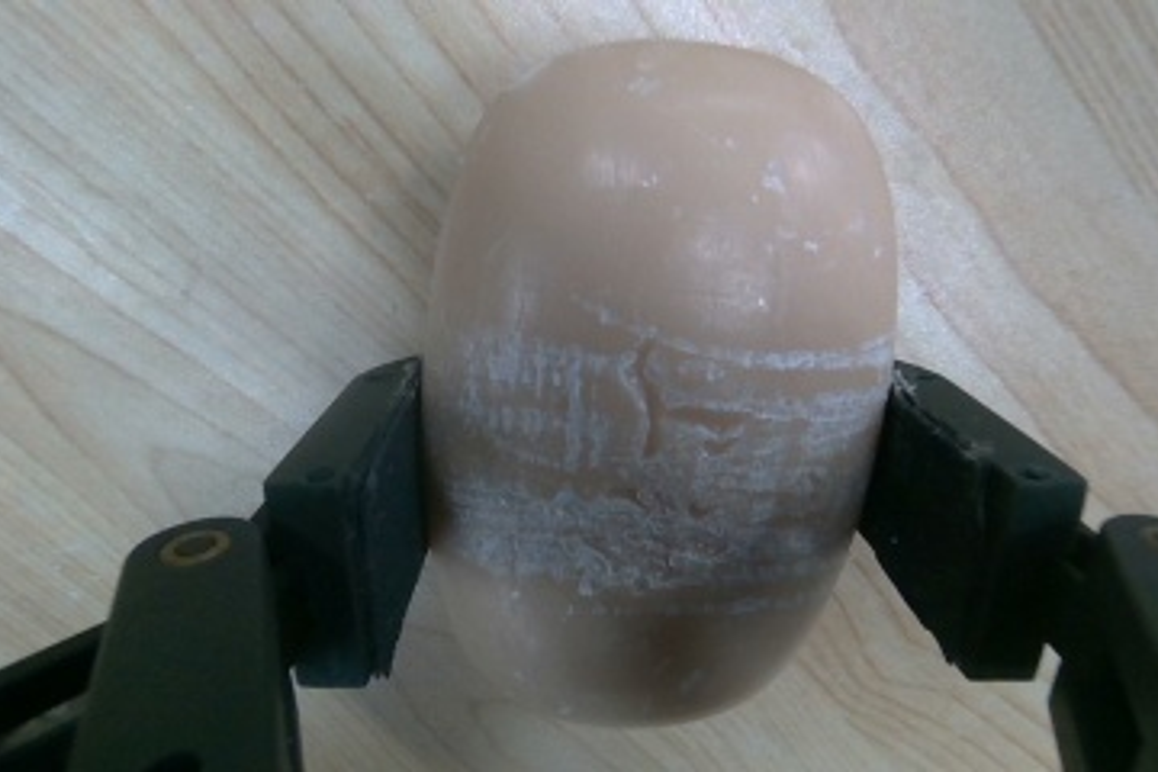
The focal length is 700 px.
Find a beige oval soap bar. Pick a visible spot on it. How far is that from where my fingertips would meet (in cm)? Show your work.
Where the fingertips would meet: pixel (658, 426), depth ≈ 11.2 cm
Beige oval soap bar: pixel (657, 345), depth ≈ 6.5 cm
Forward = object depth - fingertip depth = 6.5 - 11.2 = -4.7 cm
Right of the fingertips ≈ -0.4 cm
Down from the fingertips ≈ -1.0 cm
Distance = √(forward² + right² + down²) = √((-4.7)² + (-0.4)² + (-1.0)²) = 4.8 cm
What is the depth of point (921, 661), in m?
0.124
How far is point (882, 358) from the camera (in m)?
0.074
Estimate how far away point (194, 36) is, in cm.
8.8
